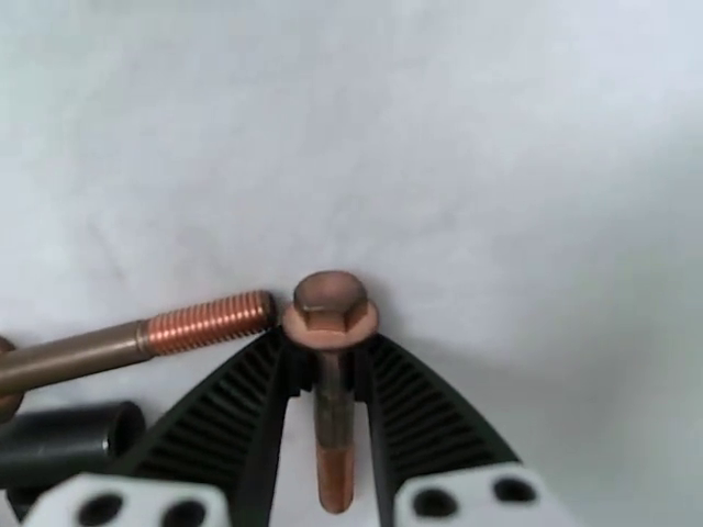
**Question:** What's the camera's distance to pixel (645,462) (cm)?
**Answer:** Around 15.6 cm.

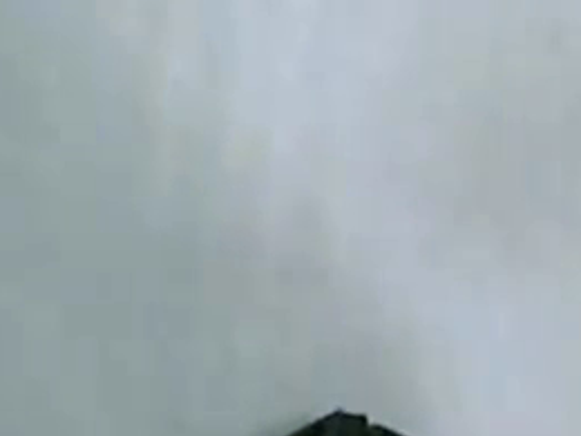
**Question:** What's the camera's distance to pixel (237,425) (cm)?
**Answer:** Around 13.1 cm.

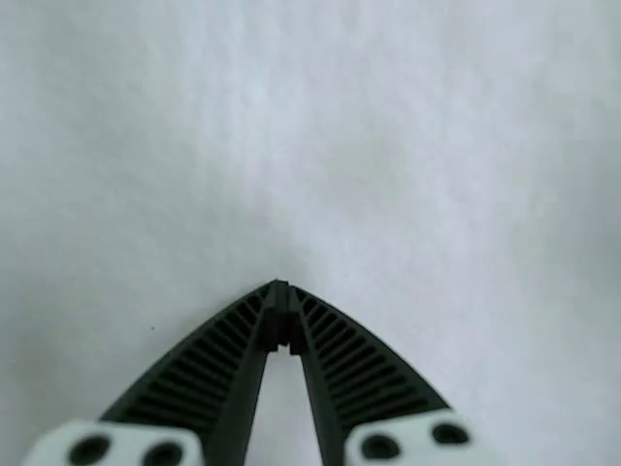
**Question:** What's the camera's distance to pixel (197,127) (cm)?
**Answer:** Around 12.6 cm.

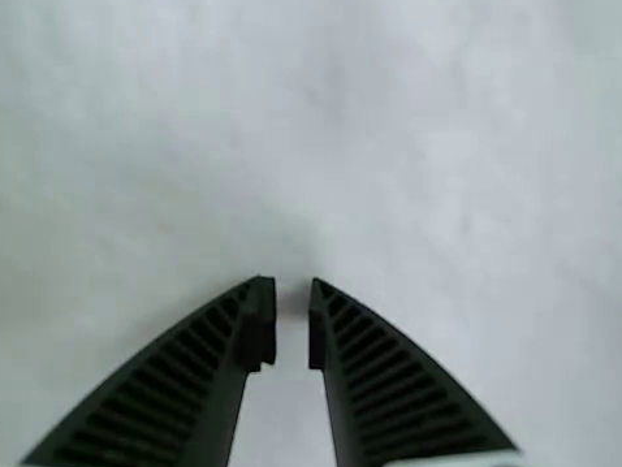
**Question:** What's the camera's distance to pixel (122,40) (cm)?
**Answer:** Around 11.3 cm.

